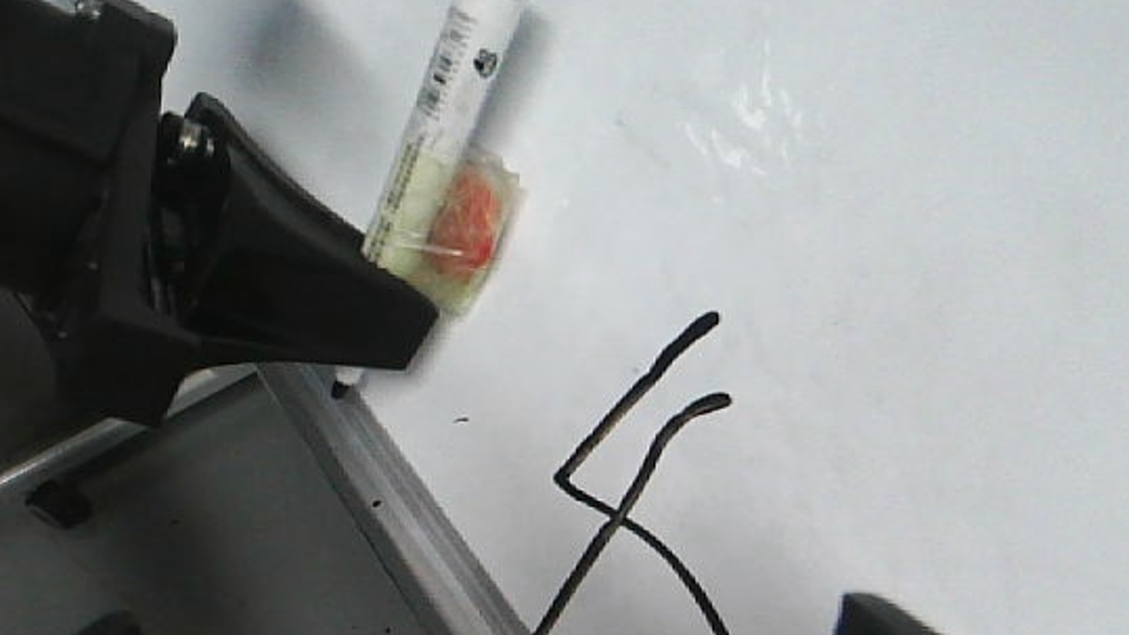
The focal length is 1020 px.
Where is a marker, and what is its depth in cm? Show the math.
Pixel: (474, 38)
Endpoints: (420, 95), (479, 118)
Apparent span = sqrt((479 - 420)^2 + (118 - 95)^2) = 63 px
Actual span: about 1.6 cm
Distance = focal length * actual span / apparent span = 1020 * 1.6 / 63 = 25.9 cm
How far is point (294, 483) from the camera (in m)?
1.288
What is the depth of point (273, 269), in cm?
24.3
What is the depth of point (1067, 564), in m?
0.191
